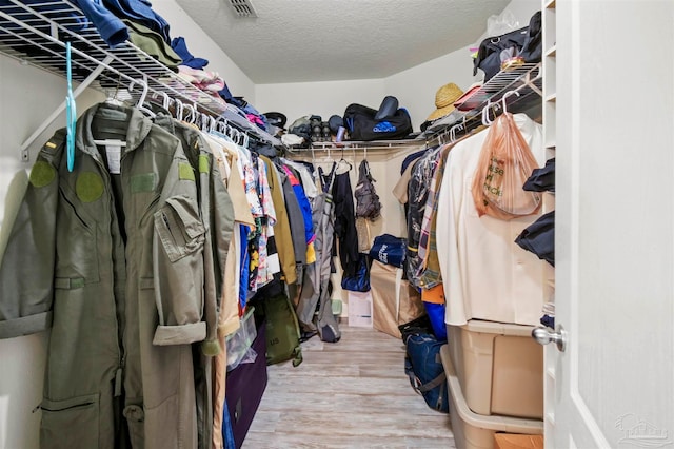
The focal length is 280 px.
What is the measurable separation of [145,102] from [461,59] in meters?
2.32

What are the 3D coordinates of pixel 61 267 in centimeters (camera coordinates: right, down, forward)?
(-83, 13, 85)

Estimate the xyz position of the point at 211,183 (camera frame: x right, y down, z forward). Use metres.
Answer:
(-0.45, -0.14, 1.01)

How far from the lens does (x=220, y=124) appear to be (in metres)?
1.59

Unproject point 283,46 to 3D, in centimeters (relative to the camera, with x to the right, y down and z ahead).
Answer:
(-43, -142, 226)

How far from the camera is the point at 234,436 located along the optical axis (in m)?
1.41

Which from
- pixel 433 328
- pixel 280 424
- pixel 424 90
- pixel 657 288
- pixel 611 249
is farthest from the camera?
pixel 424 90

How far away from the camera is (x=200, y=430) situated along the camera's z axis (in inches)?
39.7

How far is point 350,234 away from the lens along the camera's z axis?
2.75 metres

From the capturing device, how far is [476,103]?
60.3 inches

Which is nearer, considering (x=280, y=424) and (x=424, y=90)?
(x=280, y=424)

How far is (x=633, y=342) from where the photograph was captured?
0.42m

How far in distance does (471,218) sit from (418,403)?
4.14 feet

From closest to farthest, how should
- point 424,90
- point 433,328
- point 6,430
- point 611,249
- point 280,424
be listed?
point 611,249 < point 6,430 < point 280,424 < point 433,328 < point 424,90

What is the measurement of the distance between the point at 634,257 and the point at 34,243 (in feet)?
4.52

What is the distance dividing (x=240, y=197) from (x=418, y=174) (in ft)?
4.30

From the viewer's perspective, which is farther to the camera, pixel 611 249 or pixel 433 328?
pixel 433 328

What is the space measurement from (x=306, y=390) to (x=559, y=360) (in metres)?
1.63

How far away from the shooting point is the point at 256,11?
181 centimetres

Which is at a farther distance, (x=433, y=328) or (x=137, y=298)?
(x=433, y=328)

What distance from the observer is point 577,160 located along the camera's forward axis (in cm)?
59

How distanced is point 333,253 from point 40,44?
2.28 m

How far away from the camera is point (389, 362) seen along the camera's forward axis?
7.23 ft
